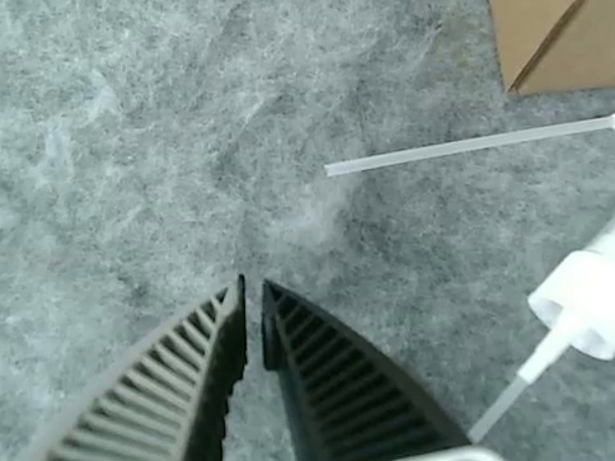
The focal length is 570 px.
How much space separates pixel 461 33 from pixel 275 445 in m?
0.129

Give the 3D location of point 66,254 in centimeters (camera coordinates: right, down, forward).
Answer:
(-6.6, 0.7, 15.9)

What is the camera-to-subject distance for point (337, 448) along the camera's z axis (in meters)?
0.085

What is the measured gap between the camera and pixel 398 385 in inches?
3.87

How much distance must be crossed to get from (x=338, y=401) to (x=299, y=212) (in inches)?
2.84

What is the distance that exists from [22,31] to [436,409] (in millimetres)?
167

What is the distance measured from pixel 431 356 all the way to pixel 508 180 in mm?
54

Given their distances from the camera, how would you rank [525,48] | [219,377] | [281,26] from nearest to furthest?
[219,377], [525,48], [281,26]

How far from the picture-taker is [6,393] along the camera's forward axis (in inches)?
5.90

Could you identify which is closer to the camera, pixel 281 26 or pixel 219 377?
pixel 219 377

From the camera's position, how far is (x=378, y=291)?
0.502ft

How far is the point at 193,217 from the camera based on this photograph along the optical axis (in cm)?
16.0

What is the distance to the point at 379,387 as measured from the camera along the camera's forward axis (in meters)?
0.099

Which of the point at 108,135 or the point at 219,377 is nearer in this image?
the point at 219,377

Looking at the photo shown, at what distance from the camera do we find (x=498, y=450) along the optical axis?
0.142m

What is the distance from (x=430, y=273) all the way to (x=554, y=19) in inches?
2.72

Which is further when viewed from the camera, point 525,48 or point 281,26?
point 281,26

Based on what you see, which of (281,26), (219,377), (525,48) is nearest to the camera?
(219,377)

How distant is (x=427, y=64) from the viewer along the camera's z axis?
0.170 metres

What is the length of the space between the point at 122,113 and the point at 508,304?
0.399 feet

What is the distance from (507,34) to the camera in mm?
164

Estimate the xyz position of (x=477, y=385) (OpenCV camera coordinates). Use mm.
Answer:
(43, 39, 146)

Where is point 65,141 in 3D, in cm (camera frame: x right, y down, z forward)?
(-7.1, -2.6, 16.8)
